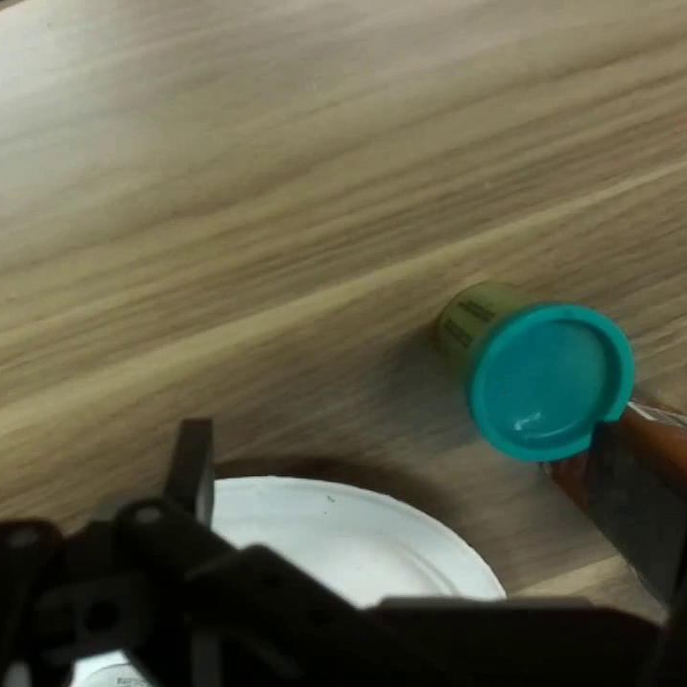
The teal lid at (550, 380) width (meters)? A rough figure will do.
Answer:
About 0.05 meters
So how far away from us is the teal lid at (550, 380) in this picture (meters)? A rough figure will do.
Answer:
About 0.22 meters
